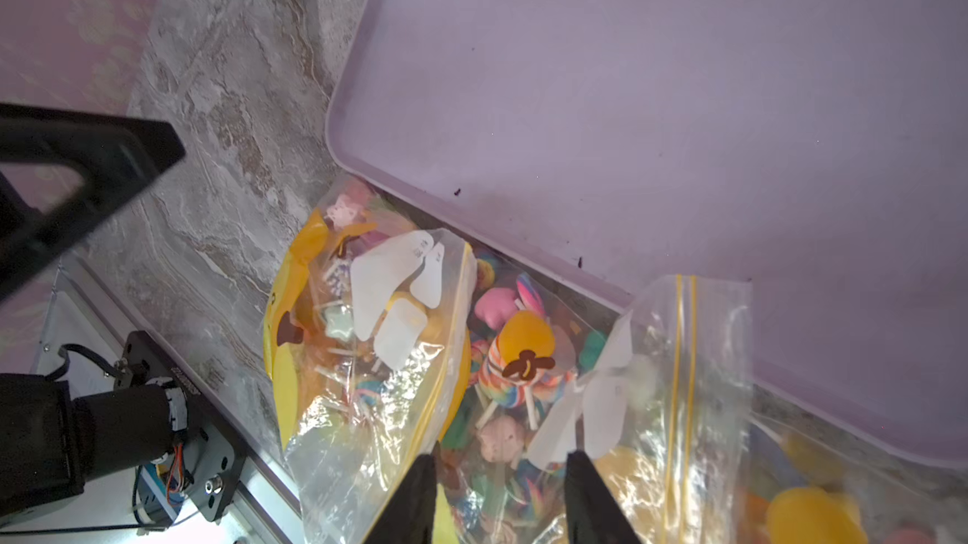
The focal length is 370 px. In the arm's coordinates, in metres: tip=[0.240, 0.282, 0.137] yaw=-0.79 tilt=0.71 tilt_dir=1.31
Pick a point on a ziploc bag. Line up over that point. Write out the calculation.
Ziploc bag: at (367, 309)
Going straight down, the gripper lands at: (553, 421)
Error right in the image ≈ -0.086 m
Error up in the image ≈ 0.040 m
Image right, in the arm's axes = (cos(yaw), sin(yaw)) = (cos(-0.79), sin(-0.79)) = (0.704, -0.710)
Image up, in the arm's axes = (-sin(yaw), cos(yaw)) = (0.710, 0.704)
Move = error right × image right + error up × image up = -0.086 × (0.704, -0.710) + 0.040 × (0.710, 0.704) = (-0.032, 0.089) m
New position = tip + move = (0.240, 0.282) + (-0.032, 0.089) = (0.208, 0.371) m
Length of the move = √((-0.032)² + 0.089²) = 0.095 m
Lined up already (within 0.02 m)? 0.095 ≥ 0.02, so no
